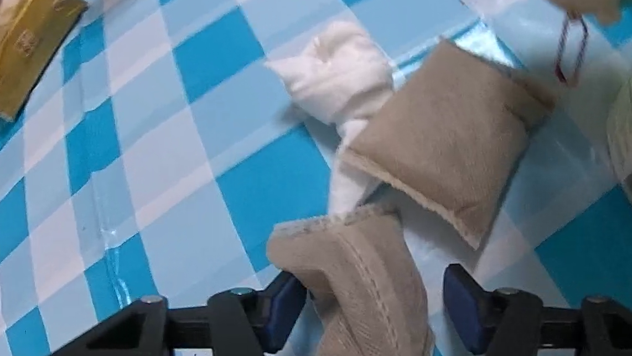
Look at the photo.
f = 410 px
If the camera pans right, does the grey cloth at (x=446, y=140) leave the frame earlier or later than whatever is at the centre right now?
later
Does dragging the grey cloth at (x=446, y=140) leftward take it away from the middle of the image?
no
